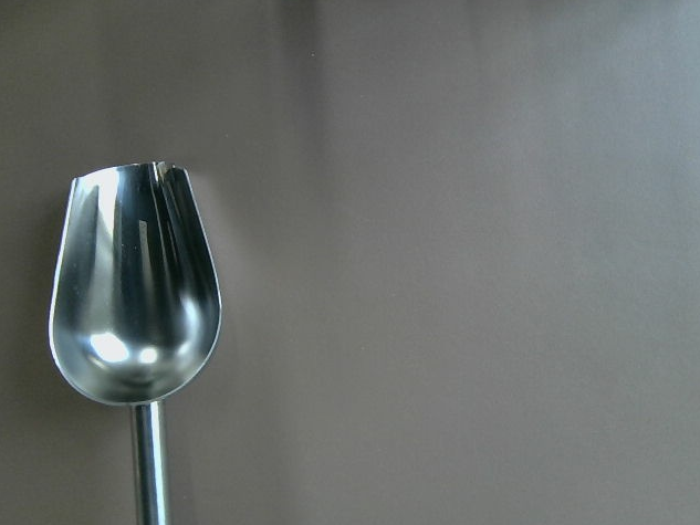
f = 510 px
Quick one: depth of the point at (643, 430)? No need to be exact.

33 cm

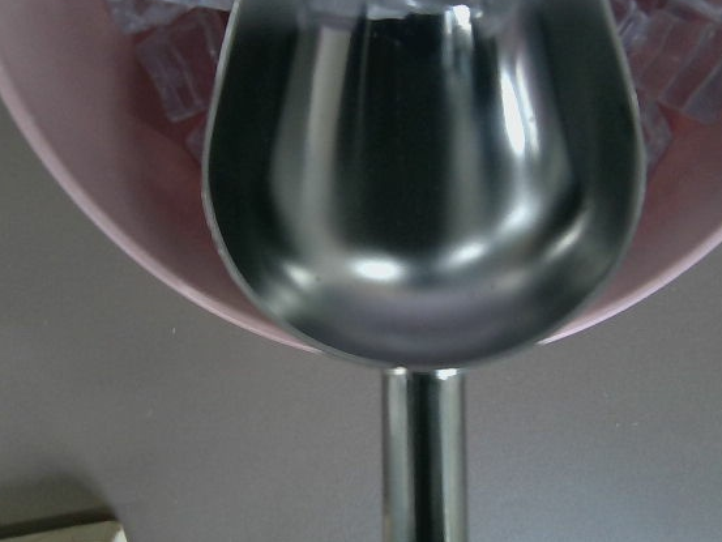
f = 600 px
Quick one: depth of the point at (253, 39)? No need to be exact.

14 cm

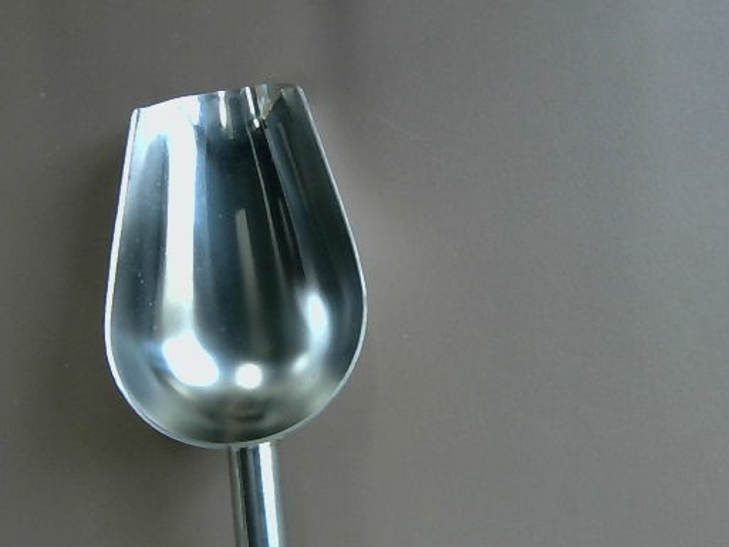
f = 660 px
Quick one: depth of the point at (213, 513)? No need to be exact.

27 cm

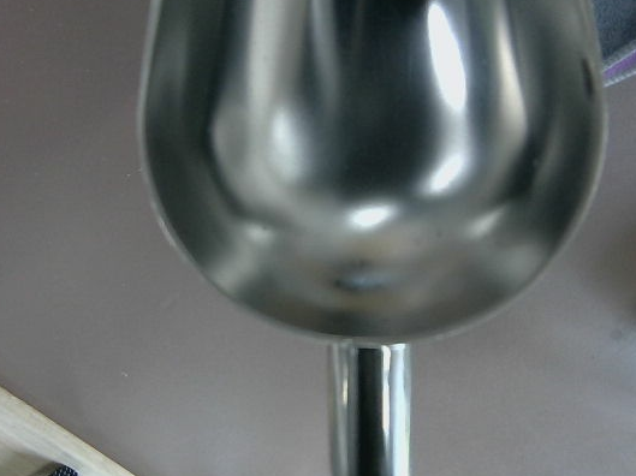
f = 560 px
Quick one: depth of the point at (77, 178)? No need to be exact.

34 cm

